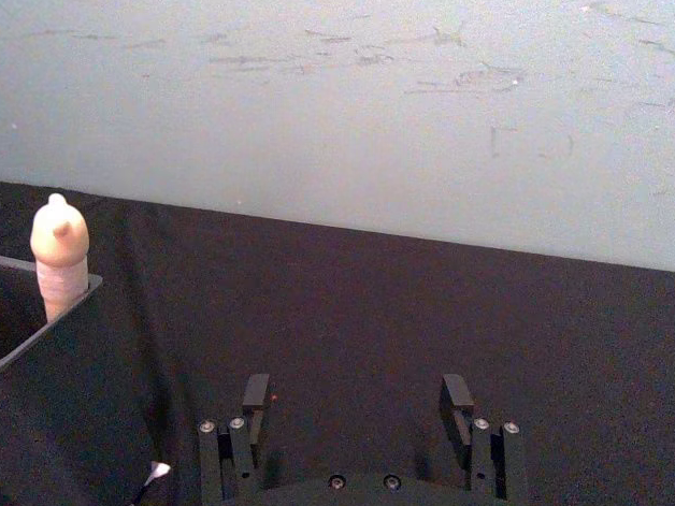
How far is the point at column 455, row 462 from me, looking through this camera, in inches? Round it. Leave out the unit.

9

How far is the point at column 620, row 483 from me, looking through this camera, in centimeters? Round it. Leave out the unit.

22

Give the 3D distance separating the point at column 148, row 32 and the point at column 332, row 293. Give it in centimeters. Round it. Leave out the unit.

30

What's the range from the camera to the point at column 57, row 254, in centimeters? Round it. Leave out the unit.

14

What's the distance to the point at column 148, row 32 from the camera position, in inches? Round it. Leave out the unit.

15

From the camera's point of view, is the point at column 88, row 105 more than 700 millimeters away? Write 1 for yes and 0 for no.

0

